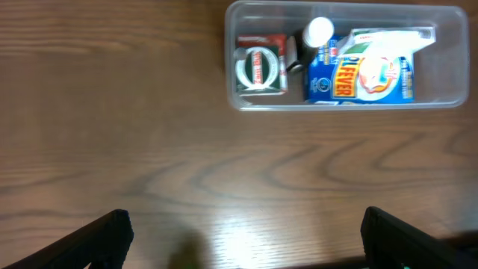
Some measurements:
hand move to the dark bottle: 8.6 centimeters right / 5.0 centimeters up / 23.9 centimeters forward.
the blue carton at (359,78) lateral offset from the jaws: 18.6 centimeters right.
lens-to-blue carton distance: 37.7 centimeters.
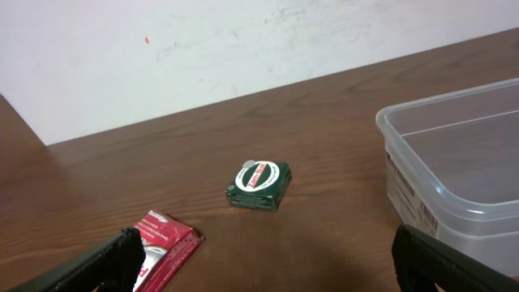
hand move to the red packet: 9.0 centimeters left / 13.3 centimeters down / 12.8 centimeters forward.
the container at (451,130) lateral offset from the jaws: 20.3 centimeters right.
lens-to-small green box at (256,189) distance: 31.1 centimeters.
